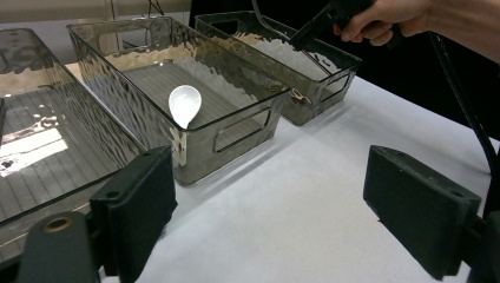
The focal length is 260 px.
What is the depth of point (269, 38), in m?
0.534
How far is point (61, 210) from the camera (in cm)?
15.2
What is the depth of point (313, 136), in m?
0.370
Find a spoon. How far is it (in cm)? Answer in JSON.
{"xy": [184, 99], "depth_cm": 34.6}
